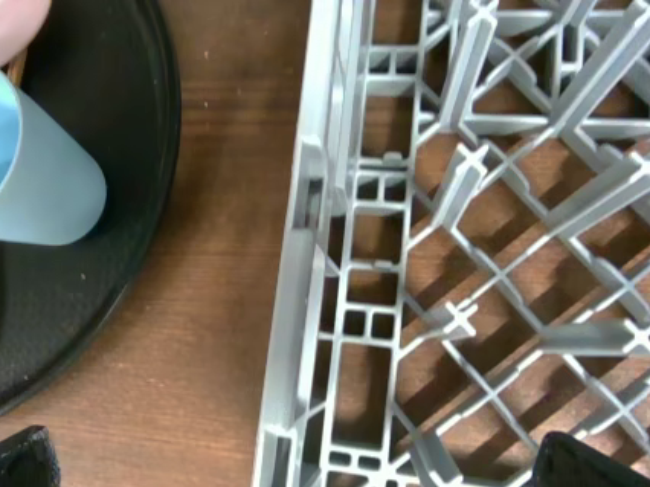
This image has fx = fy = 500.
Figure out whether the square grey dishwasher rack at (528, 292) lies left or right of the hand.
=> I'd say right.
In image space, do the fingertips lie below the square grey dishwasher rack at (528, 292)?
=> Yes.
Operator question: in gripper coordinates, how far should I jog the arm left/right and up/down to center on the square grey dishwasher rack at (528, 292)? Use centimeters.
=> The gripper should go 11.7 cm right and 3.8 cm down.
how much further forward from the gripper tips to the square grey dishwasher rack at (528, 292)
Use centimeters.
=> 14.6 cm from the fingertips.
